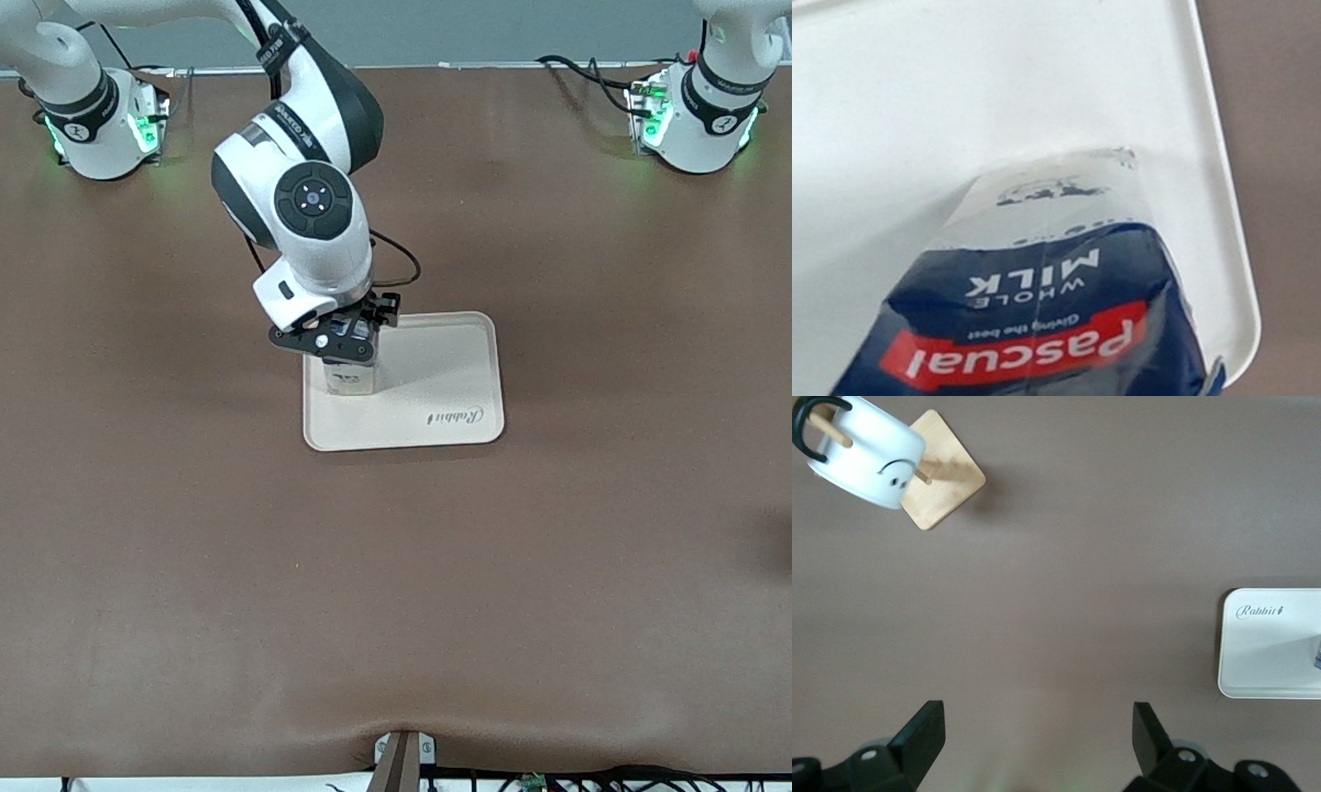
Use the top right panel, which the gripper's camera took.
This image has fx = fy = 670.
Assess if the crumpled blue carton at (1037, 365) is at a larger distance from the camera than the surface at (1114, 227). Write 1 for yes and 0 for no. Answer: 0
What's the distance to the surface at (1314, 28) from the camera position in inches? Number only. Answer: 11.3
What's the z-distance of the surface at (886, 176) from the camera in inches? Number only. Answer: 11.5
Roughly how much farther back than the surface at (954, 314) is the surface at (885, 235) in inches? Number only. Answer: 5.8
Looking at this photo, what's the depth of the surface at (1022, 225) in inches? Number only. Answer: 7.9
Looking at this photo, what's the depth of the surface at (1057, 76) in inches? Number only. Answer: 11.2
